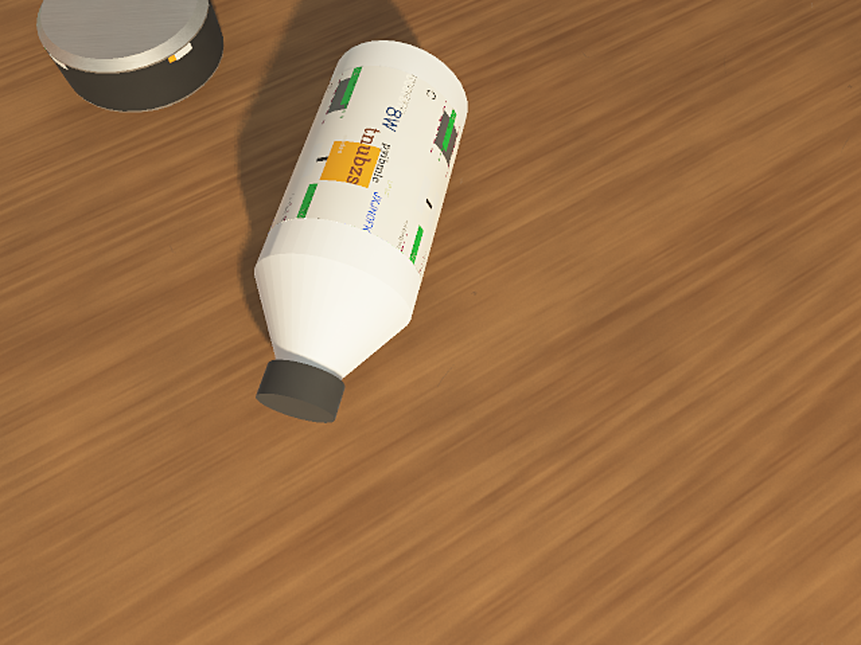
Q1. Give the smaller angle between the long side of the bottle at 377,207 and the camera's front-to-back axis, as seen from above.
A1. 13 deg

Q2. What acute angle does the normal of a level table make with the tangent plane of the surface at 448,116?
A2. 31 deg

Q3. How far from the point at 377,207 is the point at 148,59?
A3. 16 cm

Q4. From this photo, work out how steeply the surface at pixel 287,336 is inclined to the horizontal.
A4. 42 deg

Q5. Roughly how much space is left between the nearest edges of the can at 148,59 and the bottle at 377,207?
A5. 8 cm

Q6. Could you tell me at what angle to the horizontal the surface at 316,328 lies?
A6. 33 deg

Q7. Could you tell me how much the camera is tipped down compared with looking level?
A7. 66 deg

